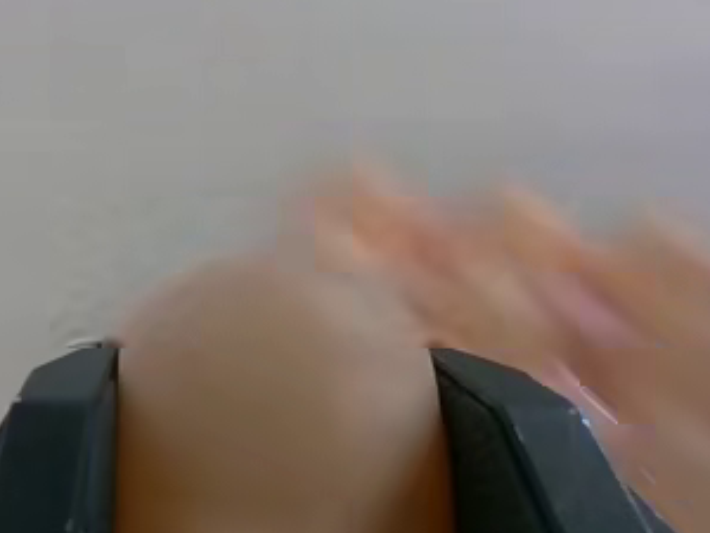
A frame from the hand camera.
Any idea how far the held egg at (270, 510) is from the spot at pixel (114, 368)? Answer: 21 millimeters.
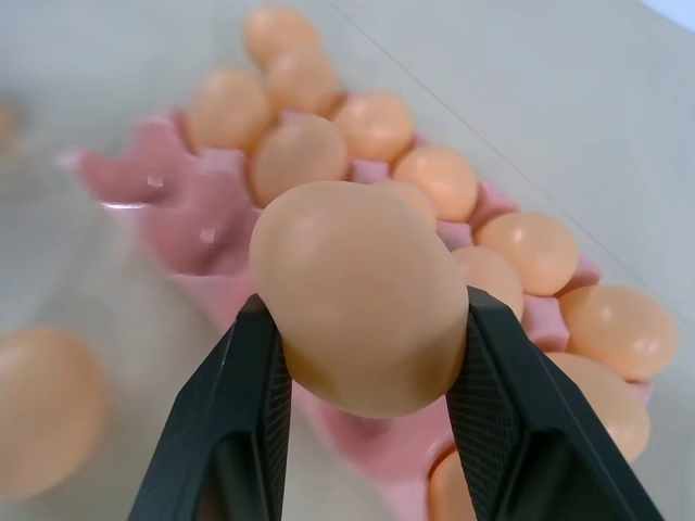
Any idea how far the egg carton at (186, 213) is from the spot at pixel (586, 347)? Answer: 167 millimeters.
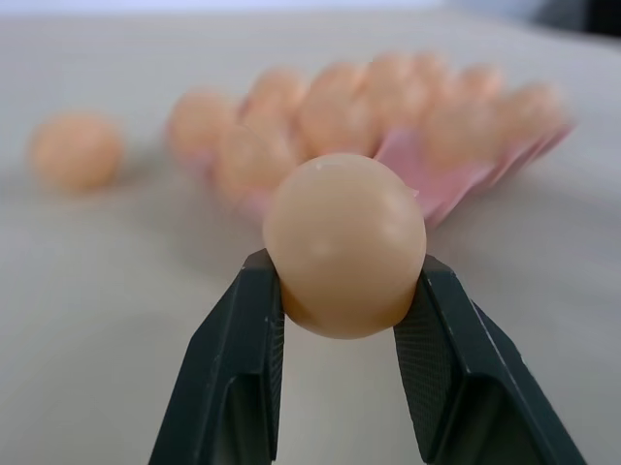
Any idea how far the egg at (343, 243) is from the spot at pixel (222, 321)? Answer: 26 millimeters.
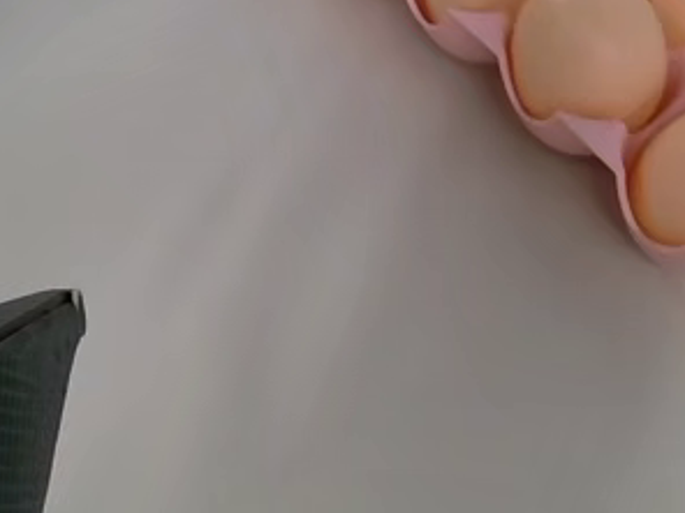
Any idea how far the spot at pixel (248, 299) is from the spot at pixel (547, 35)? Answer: 102 millimeters.
